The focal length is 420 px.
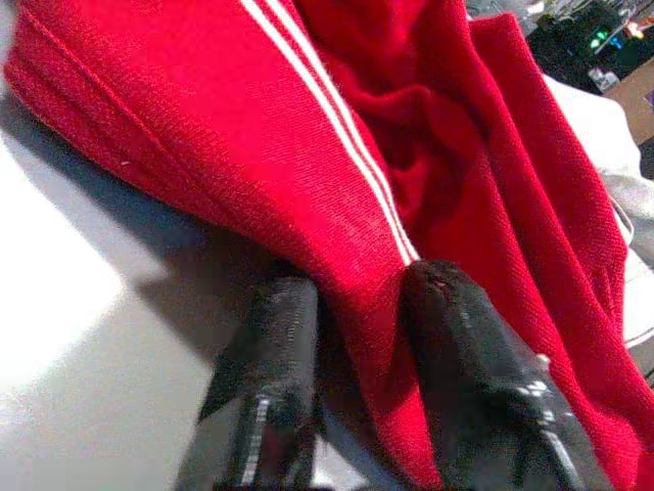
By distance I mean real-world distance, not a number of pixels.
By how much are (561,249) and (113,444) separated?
0.400ft

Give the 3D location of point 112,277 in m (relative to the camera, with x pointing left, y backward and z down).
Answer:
(0.046, -0.088, 0.006)

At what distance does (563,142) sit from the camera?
13.3cm

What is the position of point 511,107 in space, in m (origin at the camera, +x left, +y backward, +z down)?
(-0.063, -0.138, -0.048)

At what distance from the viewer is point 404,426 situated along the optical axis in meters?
0.09

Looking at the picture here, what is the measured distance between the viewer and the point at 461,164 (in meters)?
0.13

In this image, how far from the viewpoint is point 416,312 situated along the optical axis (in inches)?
3.14

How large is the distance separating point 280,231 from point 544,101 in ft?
0.36

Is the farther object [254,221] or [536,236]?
[536,236]

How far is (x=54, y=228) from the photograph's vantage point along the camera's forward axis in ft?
0.28

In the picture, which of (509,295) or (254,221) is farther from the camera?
(509,295)

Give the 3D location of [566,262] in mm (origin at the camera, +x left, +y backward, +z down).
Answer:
(-70, -119, 4)

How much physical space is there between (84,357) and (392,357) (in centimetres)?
6.1

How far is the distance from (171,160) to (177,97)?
1.2 cm

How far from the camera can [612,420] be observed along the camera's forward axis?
11.0cm

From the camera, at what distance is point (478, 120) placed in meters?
0.13

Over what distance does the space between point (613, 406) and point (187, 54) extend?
13.9 cm

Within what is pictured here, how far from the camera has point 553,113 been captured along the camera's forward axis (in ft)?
0.44

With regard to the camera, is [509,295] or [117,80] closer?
[117,80]

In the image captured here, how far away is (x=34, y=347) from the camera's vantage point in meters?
0.07

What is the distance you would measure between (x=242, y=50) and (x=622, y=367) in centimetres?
12.8
